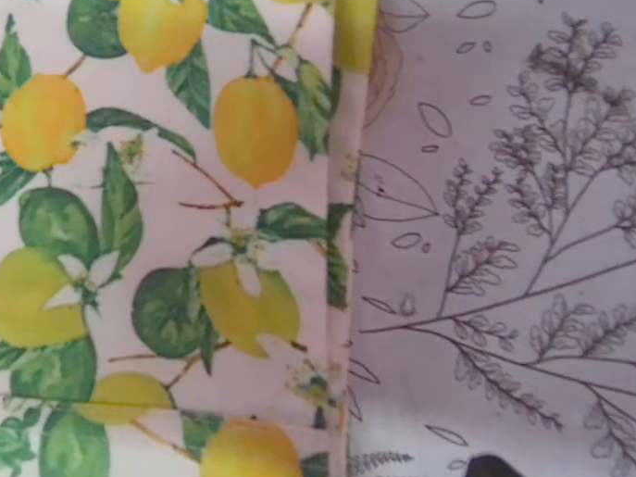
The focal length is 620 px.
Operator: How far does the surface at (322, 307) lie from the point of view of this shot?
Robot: 15.1 cm
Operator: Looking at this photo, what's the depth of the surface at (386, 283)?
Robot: 16.6 cm
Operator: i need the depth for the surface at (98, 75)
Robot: 14.8 cm
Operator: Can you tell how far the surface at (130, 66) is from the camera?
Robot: 14.9 cm
